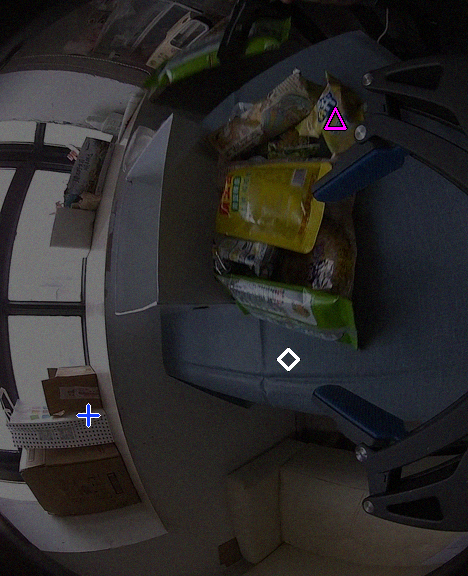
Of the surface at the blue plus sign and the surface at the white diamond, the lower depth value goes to the surface at the white diamond.
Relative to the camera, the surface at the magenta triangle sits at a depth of five inches.
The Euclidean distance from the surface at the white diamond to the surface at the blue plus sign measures twenty-eight inches.
